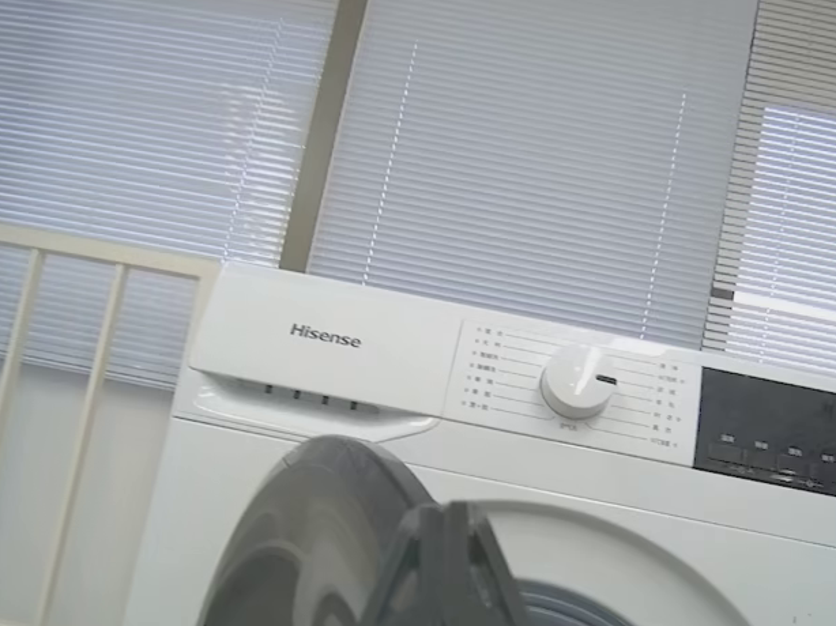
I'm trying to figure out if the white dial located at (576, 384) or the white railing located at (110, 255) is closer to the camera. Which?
Looks like the white dial.
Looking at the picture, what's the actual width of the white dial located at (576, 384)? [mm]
That'd be about 53 mm.
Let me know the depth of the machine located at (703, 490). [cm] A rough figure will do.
It's roughly 46 cm from the lens.
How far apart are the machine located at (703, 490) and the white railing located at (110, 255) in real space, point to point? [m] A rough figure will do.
Somewhere around 0.99 m.
